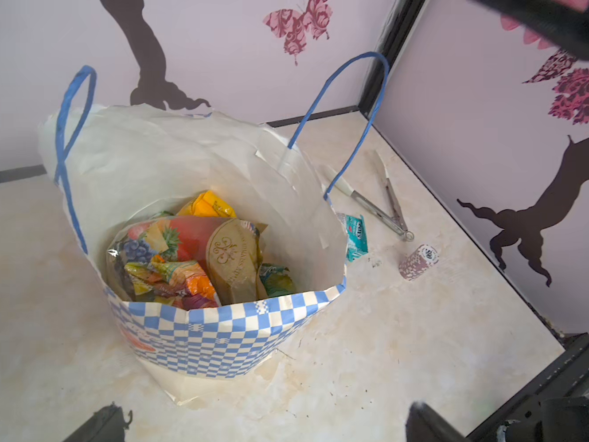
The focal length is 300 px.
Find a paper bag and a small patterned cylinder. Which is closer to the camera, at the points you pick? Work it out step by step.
Paper bag: pixel (222, 340), depth ≈ 26.0 cm
Small patterned cylinder: pixel (418, 260), depth ≈ 56.3 cm
Comparison: 26.0 < 56.3
Answer: paper bag
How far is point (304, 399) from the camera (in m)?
0.457
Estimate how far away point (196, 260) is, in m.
0.348
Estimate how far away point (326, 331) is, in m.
0.518
